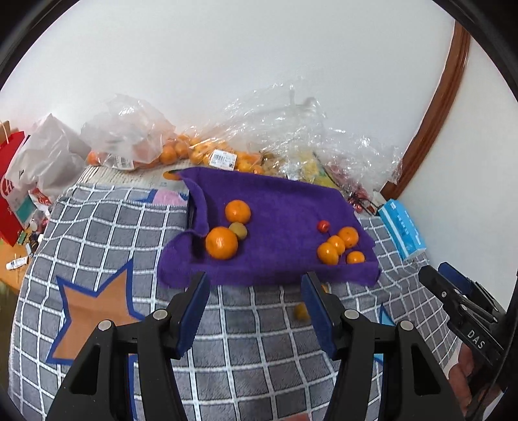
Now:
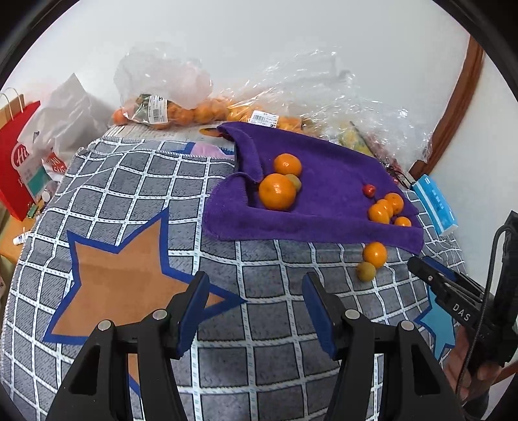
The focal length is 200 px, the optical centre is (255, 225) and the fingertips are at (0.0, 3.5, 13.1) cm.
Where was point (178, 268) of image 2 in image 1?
[140, 312]
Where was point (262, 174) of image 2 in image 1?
[208, 228]
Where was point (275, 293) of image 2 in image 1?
[215, 332]
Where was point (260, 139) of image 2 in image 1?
[215, 185]
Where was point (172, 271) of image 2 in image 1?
[136, 314]
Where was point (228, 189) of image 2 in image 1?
[176, 248]
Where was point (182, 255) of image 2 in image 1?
[142, 301]
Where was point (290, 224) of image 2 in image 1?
[231, 274]
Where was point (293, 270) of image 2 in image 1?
[232, 312]
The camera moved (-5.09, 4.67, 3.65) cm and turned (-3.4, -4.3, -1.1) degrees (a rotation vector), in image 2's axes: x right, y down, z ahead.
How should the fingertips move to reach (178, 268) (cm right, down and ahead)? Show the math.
Match in image 1: (140, 312)
Lens distortion: too large to triangulate
Depth: about 16.0 cm
Right of the camera: about -6.7 cm
Down from the camera: about 3.7 cm
Offset = (right, down, depth) - fingertips = (-6.7, 3.7, 16.0) - (0.0, 3.5, 13.1) = (-6.7, 0.2, 2.9) cm
Between the fingers? no
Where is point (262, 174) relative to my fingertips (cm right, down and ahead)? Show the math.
Match in image 1: (208, 228)
Lens distortion: small
Without the rotation = (208, 228) rotated by (3.4, 4.3, 1.1) degrees = (224, 215)
Parallax in y = 215 - 174 = 41 px
Pixels from centre = 215 - 225 = -10 px
Depth = (focal length * move down - pixels from centre * move ahead) / parallax = (200 * 4.67 - (-10) * 3.65) / 41 = (934 - (-36.5)) / 41 = 970.5 / 41 = 23.7 cm
Right of the camera: about 0.8 cm
Down from the camera: about -6.2 cm
Offset = (right, down, depth) - fingertips = (0.8, -6.2, 23.7) - (0.0, 3.5, 13.1) = (0.8, -9.7, 10.6) cm
Between the fingers? no
